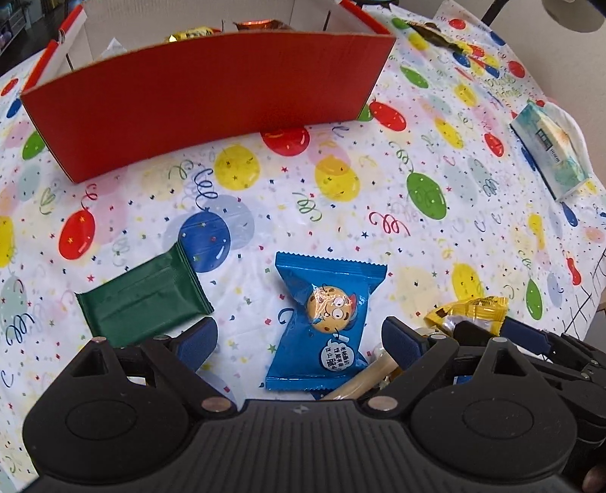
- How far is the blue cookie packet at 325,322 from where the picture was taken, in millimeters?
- Approx. 149 mm.
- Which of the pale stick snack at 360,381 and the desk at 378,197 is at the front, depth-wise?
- The pale stick snack.
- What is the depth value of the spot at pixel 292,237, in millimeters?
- Approx. 203 mm.
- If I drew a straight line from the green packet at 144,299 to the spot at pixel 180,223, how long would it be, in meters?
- Approx. 0.060 m.
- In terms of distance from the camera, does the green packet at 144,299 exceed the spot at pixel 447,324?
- No.
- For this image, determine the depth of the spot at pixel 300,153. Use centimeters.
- Approx. 23.3 cm.
